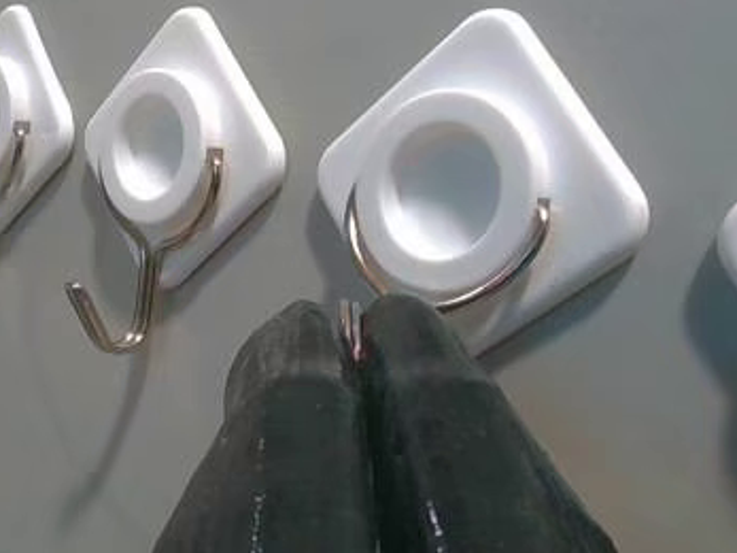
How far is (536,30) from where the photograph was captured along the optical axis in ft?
0.41

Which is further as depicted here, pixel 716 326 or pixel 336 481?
pixel 716 326

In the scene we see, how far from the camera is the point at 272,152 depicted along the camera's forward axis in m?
0.15

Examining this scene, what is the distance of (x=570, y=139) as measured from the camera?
0.12 m

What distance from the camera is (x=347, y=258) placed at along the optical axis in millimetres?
145

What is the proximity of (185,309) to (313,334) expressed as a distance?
86 millimetres

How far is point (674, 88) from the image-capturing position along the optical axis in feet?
0.38

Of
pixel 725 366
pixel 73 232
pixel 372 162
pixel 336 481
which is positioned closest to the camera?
pixel 336 481

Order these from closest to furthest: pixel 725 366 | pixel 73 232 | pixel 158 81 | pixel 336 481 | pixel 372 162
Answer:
pixel 336 481
pixel 725 366
pixel 372 162
pixel 158 81
pixel 73 232

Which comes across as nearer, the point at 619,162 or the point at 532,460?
the point at 532,460

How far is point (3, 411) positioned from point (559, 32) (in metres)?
0.16

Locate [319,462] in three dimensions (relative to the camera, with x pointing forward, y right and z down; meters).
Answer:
(0.067, -0.004, 0.015)

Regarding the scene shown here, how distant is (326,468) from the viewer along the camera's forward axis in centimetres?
6.6

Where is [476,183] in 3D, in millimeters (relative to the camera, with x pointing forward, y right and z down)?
(126, 15, -13)

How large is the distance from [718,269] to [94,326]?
0.11 metres

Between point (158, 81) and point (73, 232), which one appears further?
point (73, 232)

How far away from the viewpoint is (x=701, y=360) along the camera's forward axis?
4.48 inches

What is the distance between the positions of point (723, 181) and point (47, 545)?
0.544ft

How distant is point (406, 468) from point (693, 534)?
0.210ft

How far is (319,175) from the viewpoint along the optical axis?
0.475ft

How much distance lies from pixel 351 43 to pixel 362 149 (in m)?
0.02

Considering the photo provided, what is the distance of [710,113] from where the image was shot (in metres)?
0.11

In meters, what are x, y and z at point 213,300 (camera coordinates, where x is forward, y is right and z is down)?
(0.164, -0.030, 0.005)
